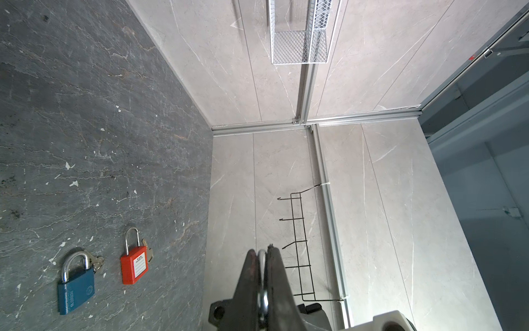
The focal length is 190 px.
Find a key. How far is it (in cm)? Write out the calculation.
Position in the image: (144, 242)
Endpoints: (145, 239), (151, 259)
Size in the image = sqrt((151 - 145)^2 + (259 - 239)^2) = 21 px
True size ≈ 4.3 cm
Distance from the camera = focal length * true size / size in the image = 190 * 4.3 / 21 = 38.9 cm
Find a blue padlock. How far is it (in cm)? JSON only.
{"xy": [76, 290], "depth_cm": 23.8}
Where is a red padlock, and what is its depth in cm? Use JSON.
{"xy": [134, 267], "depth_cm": 32.4}
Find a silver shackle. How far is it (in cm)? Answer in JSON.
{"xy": [133, 228], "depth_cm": 34.2}
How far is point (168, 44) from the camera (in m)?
0.497
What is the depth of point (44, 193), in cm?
22.3
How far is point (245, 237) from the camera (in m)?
0.735
